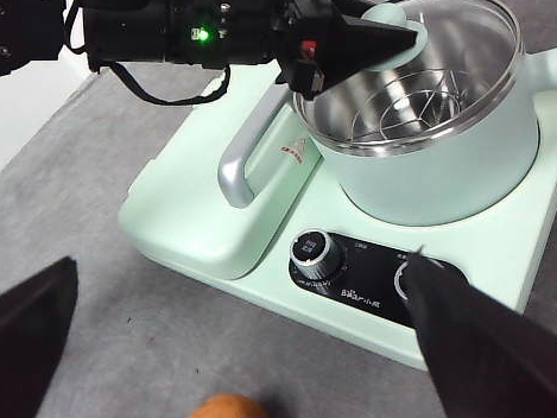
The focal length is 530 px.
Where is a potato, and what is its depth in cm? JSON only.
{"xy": [226, 415], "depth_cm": 36.9}
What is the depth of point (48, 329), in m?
0.106
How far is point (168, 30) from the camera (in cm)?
30.5
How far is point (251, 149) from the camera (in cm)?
43.2
